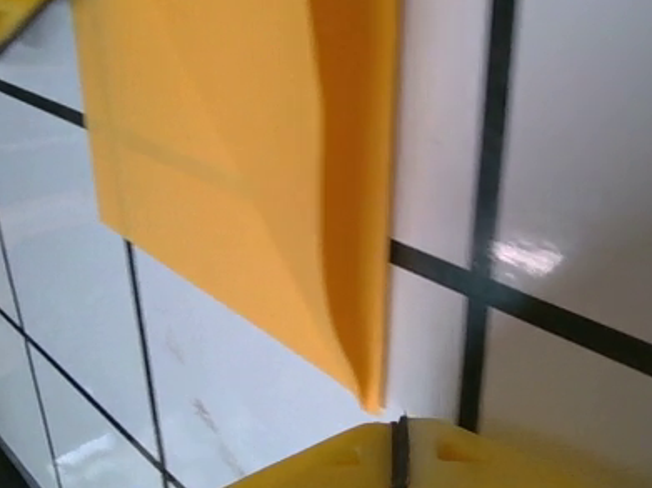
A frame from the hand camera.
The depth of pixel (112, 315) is 19 cm.
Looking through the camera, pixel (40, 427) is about 29 cm away.
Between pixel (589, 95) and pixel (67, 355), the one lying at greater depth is pixel (67, 355).
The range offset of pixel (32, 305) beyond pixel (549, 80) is 17 cm.
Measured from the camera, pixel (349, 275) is 10 cm away.
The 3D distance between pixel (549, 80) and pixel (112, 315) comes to 15 cm.
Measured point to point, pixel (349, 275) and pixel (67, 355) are 16 cm apart.
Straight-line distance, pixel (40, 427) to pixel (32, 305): 7 cm.
